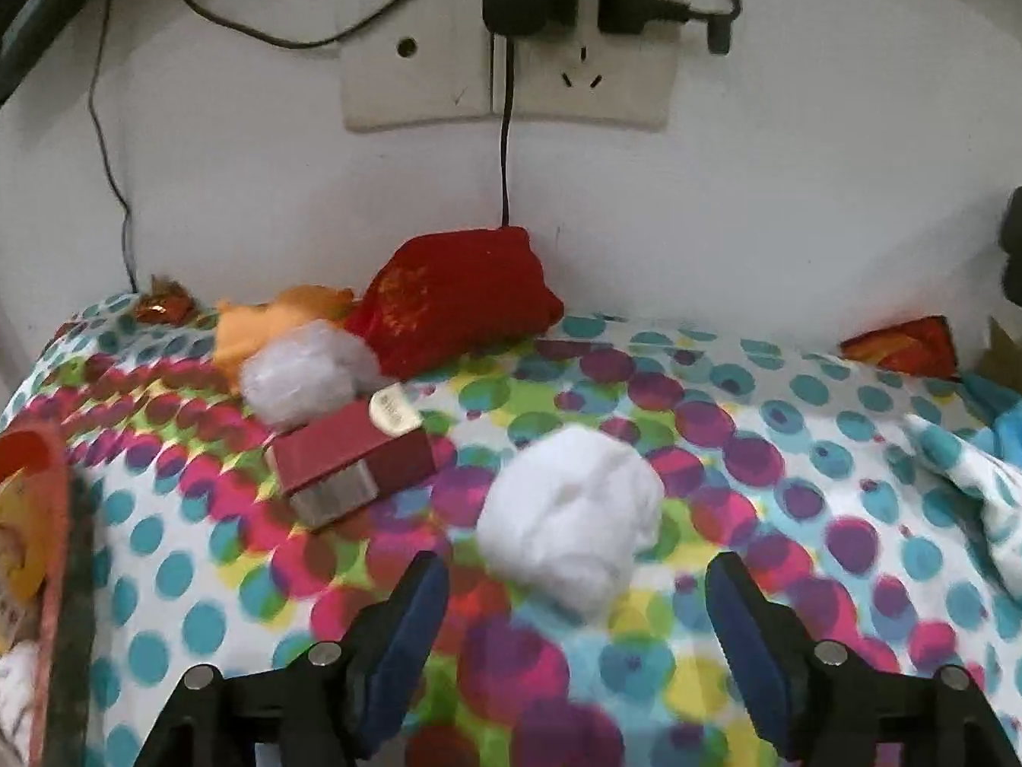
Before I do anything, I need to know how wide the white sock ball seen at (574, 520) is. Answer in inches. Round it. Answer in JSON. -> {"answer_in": 2}
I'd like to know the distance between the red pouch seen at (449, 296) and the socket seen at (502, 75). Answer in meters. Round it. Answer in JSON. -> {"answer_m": 0.11}
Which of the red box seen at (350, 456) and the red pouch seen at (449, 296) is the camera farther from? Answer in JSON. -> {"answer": "red pouch"}
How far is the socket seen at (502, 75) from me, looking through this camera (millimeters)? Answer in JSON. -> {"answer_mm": 168}
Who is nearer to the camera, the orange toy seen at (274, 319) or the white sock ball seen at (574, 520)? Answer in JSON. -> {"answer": "white sock ball"}
